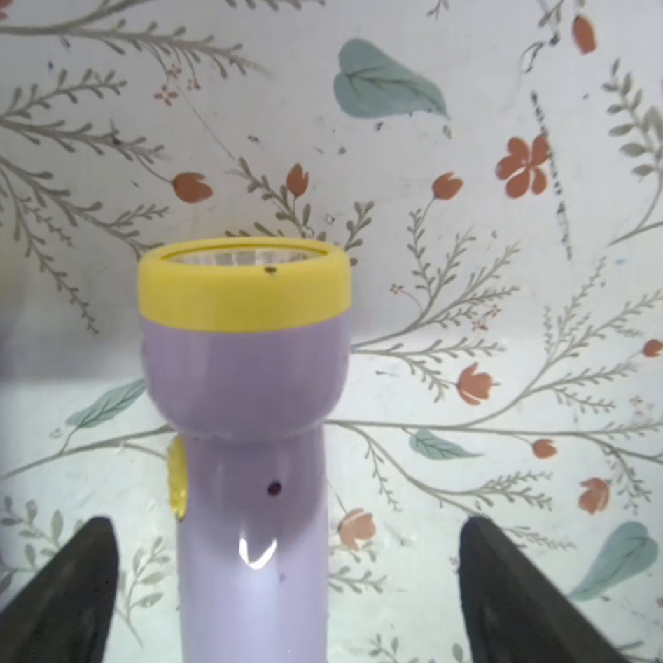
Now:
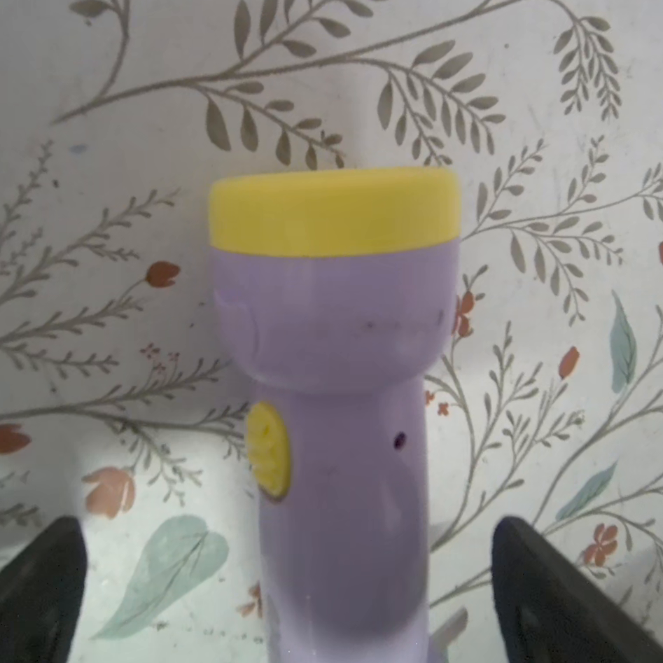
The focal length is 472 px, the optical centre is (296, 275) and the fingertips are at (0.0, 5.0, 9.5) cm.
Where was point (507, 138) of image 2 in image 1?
out of view
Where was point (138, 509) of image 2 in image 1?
[608, 511]
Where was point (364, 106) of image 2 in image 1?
out of view
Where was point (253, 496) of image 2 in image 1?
out of view
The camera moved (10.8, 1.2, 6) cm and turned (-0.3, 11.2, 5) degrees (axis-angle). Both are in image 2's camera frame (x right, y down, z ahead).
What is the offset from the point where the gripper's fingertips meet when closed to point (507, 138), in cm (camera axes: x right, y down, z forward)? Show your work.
Match in image 1: out of view, so can't triangulate
Depth ≈ 12.5 cm
Right of the camera ≈ 5.6 cm
Down from the camera ≈ -3.4 cm
From the fingertips = (right, down, depth) − fingertips = (5.6, -3.4, 12.5) − (0.0, 5.0, 9.5) = (5.6, -8.4, 3.0) cm
Would the fingertips close on that exact spot? no
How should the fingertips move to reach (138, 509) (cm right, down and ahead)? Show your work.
Match in image 1: (608, 511)
Lens distortion: small
Corrected for the turn = (608, 511) rotated by (0.3, -11.2, -5) degrees = (505, 463)
Shift in x = 505 − 138 = 367 px
Pixels from centre = 505 − 296 = 209 px
Depth = (focal length × move right − pixels from centre × move ahead) ÷ shift = (472 × 10.8 − 209 × 6) ÷ 367 = (5097.6 − 1254) ÷ 367 = 3843.6 ÷ 367 = 10.5 cm
Right of the camera ≈ -3.5 cm
Down from the camera ≈ 4.9 cm
From the fingertips = (right, down, depth) − fingertips = (-3.5, 4.9, 10.5) − (0.0, 5.0, 9.5) = (-3.5, -0.1, 1.0) cm
Would the fingertips close on that exact spot? maybe
